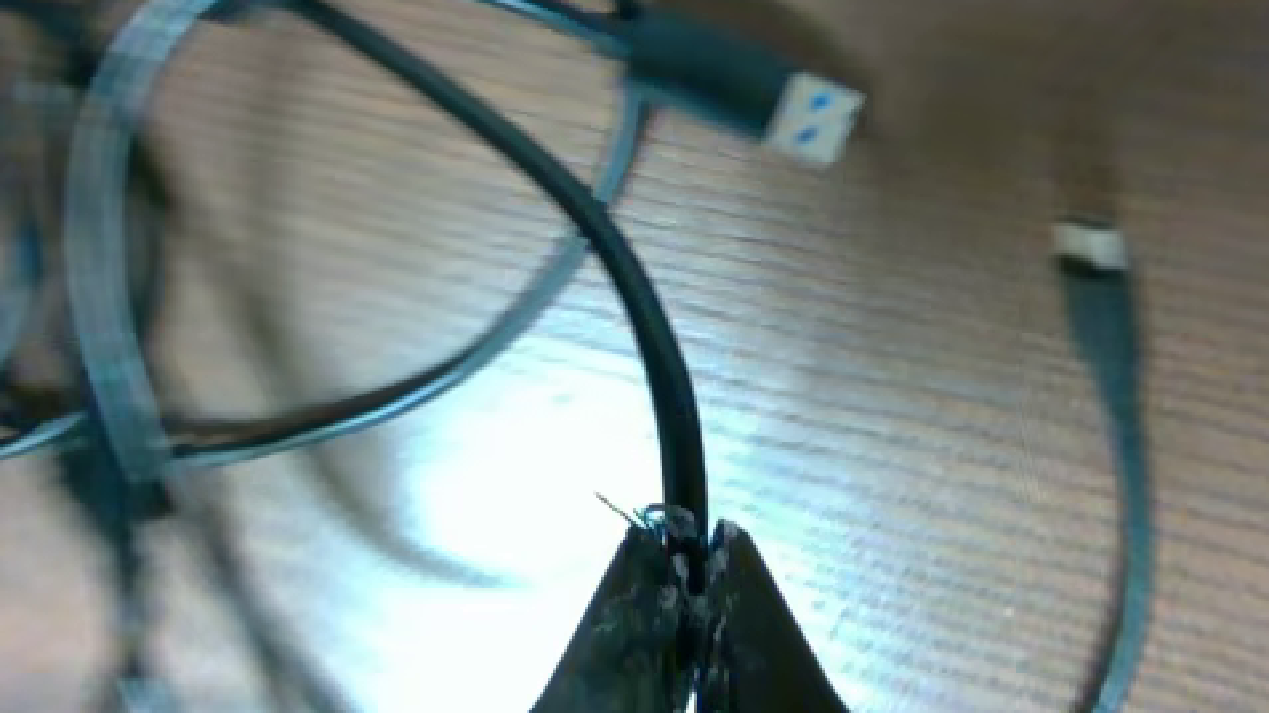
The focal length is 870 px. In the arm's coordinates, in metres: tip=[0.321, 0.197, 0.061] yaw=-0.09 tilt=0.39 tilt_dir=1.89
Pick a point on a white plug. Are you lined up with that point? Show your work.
White plug: at (820, 105)
Going straight down, the gripper lands at: (731, 450)
Offset right in the picture ≈ 0.016 m
Offset up in the picture ≈ 0.065 m
Picture right, in the arm's axes = (cos(yaw), sin(yaw)) = (cos(-0.09), sin(-0.09)) = (0.996, -0.090)
Picture up, in the arm's axes = (-sin(yaw), cos(yaw)) = (0.090, 0.996)
Move = offset right × picture right + offset up × picture up = 0.016 × (0.996, -0.090) + 0.065 × (0.090, 0.996) = (0.022, 0.063) m
Target = tip + move = (0.321, 0.197) + (0.022, 0.063) = (0.343, 0.260) m
Distance to move = √(0.022² + 0.063²) = 0.067 m
Lined up (within 0.02 m)? 0.067 ≥ 0.02, so no
